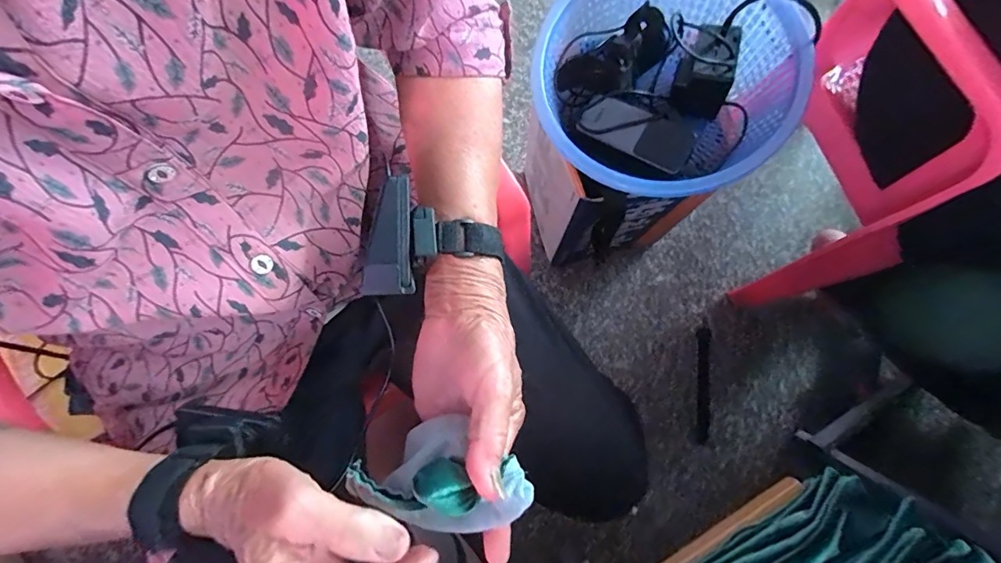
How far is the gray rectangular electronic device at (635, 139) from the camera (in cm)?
54.2
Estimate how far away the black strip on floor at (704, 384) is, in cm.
84.3
